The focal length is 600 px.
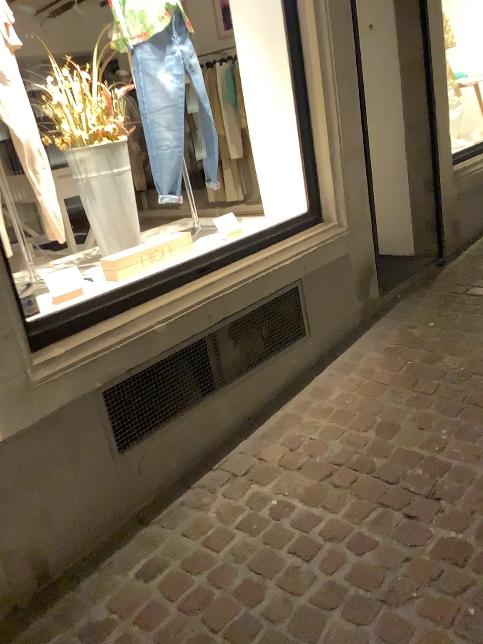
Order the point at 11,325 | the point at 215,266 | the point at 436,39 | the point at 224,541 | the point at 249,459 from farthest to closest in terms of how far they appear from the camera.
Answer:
the point at 436,39
the point at 215,266
the point at 249,459
the point at 224,541
the point at 11,325

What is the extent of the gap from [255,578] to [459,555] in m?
0.58

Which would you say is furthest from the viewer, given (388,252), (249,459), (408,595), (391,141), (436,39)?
(388,252)

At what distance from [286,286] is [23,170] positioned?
3.90 ft

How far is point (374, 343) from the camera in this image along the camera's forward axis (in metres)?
2.92

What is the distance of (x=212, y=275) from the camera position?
2439 millimetres

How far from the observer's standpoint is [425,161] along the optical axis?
3613mm

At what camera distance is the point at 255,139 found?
313cm

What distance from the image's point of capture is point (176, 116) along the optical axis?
2.79 m

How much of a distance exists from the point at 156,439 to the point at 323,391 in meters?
0.80

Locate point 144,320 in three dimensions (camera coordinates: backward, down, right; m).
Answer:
(-2.15, -0.01, -0.34)

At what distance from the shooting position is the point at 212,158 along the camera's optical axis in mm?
3047

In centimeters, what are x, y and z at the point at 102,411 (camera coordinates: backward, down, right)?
(-202, 30, -46)

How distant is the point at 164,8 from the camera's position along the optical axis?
106 inches

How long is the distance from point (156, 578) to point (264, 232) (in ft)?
5.17

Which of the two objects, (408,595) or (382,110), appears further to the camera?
(382,110)

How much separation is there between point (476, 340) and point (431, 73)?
1.70 metres

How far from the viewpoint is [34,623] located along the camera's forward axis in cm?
180

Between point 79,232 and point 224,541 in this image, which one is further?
point 79,232

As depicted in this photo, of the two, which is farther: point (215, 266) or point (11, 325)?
point (215, 266)

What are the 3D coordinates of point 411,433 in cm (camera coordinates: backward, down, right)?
(-224, 41, 63)

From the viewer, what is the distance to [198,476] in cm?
229

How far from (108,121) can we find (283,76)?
2.93ft
